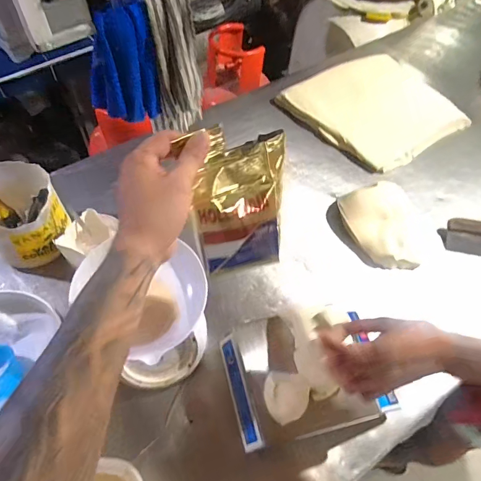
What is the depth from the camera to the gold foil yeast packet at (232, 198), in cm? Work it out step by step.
Edge pixels: (220, 124), (210, 270)
True size parallel to the image plane ≈ 15.5 cm
Size in pixels = √((220 - 210)² + (270 - 124)²) = 146 px
Focal length ≈ 370 px
Distance = focal length × true size / size in pixels = 370 × 15.5 / 146 = 39.3 cm
